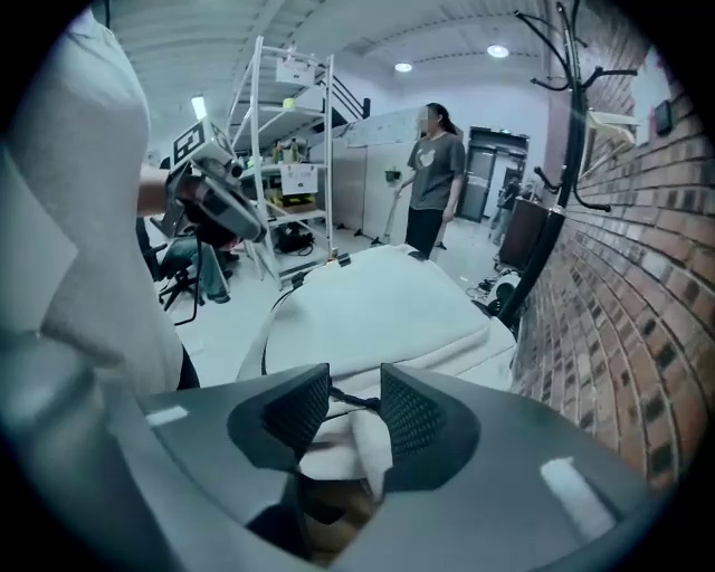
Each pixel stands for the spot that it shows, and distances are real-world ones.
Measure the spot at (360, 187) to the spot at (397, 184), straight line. Just about 71.3 centimetres.
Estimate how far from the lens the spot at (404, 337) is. 16.0 centimetres, roughly.
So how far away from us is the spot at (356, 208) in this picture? 259.8 centimetres.
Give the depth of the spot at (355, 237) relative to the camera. Approximately 264.4 centimetres.
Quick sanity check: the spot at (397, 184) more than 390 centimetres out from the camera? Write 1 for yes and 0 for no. 0
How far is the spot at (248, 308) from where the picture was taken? Depth: 123.8 centimetres.
